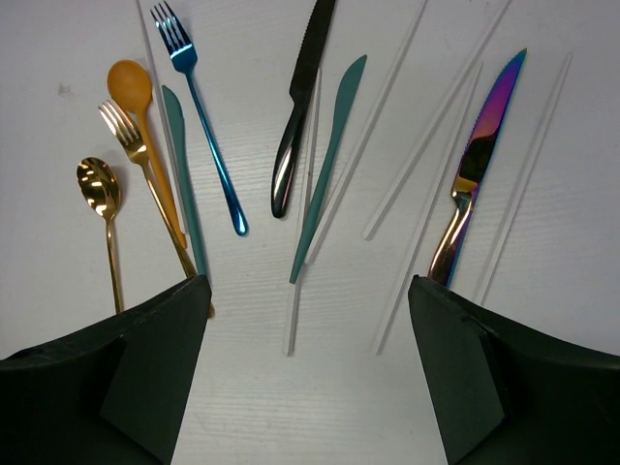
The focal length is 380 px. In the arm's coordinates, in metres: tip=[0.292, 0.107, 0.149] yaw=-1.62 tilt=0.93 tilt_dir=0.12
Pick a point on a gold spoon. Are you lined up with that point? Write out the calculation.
Gold spoon: at (100, 189)
Spot straight below the gripper: (353, 268)
Error right in the image ≈ -0.218 m
Error up in the image ≈ 0.069 m
Image right, in the arm's axes = (cos(yaw), sin(yaw)) = (cos(-1.62), sin(-1.62)) = (-0.049, -0.999)
Image up, in the arm's axes = (-sin(yaw), cos(yaw)) = (0.999, -0.049)
Move = error right × image right + error up × image up = -0.218 × (-0.049, -0.999) + 0.069 × (0.999, -0.049) = (0.080, 0.214) m
Target = tip + move = (0.292, 0.107) + (0.080, 0.214) = (0.372, 0.321) m
Distance to move = √(0.080² + 0.214²) = 0.228 m
Lined up (within 0.02 m)? 0.228 ≥ 0.02, so no
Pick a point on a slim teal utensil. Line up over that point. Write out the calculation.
Slim teal utensil: at (182, 174)
Spot straight below the gripper: (353, 268)
Error right in the image ≈ -0.146 m
Error up in the image ≈ 0.081 m
Image right, in the arm's axes = (cos(yaw), sin(yaw)) = (cos(-1.62), sin(-1.62)) = (-0.049, -0.999)
Image up, in the arm's axes = (-sin(yaw), cos(yaw)) = (0.999, -0.049)
Move = error right × image right + error up × image up = -0.146 × (-0.049, -0.999) + 0.081 × (0.999, -0.049) = (0.088, 0.142) m
Target = tip + move = (0.292, 0.107) + (0.088, 0.142) = (0.380, 0.249) m
Distance to move = √(0.088² + 0.142²) = 0.167 m
Lined up already (within 0.02 m)? 0.167 ≥ 0.02, so no
